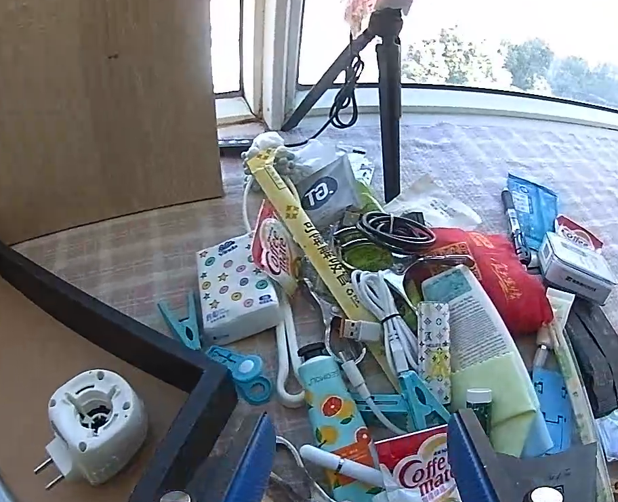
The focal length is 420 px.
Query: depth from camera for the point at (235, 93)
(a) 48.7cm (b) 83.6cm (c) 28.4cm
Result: a
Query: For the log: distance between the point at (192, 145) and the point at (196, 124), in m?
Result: 0.020m.
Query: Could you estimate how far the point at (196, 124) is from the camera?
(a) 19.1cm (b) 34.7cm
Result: b
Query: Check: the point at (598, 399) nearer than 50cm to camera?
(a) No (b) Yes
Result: b
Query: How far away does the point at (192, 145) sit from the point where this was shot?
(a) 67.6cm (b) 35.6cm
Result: b
